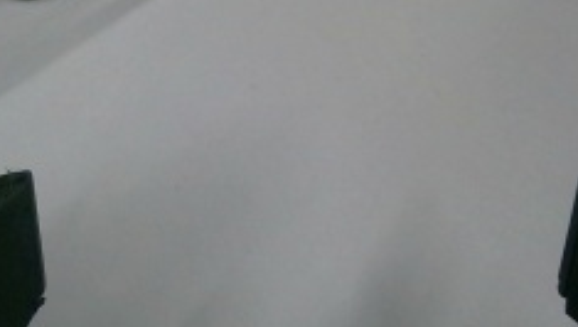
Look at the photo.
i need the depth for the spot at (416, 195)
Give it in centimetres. Approx. 17.3 cm
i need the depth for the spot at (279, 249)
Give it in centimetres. Approx. 15.2 cm
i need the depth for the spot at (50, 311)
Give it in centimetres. Approx. 13.0 cm
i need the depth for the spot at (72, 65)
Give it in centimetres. Approx. 18.4 cm
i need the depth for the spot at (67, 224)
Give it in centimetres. Approx. 14.5 cm
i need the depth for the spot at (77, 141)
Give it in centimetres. Approx. 16.4 cm
